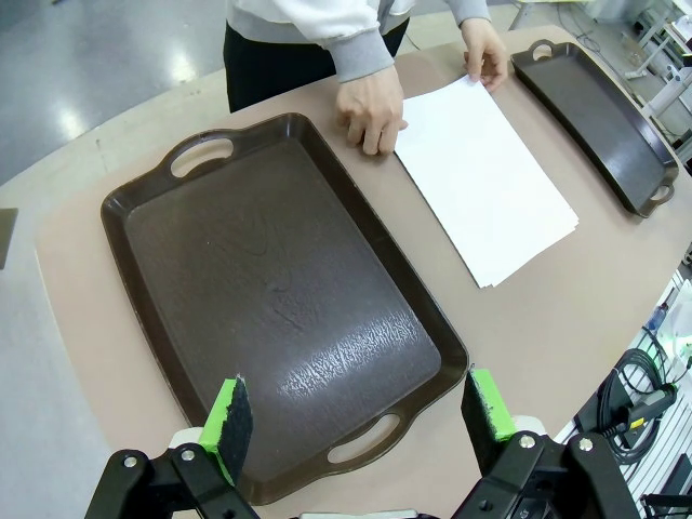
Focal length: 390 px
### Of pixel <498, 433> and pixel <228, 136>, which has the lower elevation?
pixel <228, 136>

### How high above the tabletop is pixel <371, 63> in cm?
10.0cm

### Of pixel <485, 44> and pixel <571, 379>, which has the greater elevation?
pixel <485, 44>

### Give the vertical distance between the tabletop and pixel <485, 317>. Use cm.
0.0cm

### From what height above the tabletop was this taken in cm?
42.0cm

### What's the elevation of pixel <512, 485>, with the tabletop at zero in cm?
33.9cm

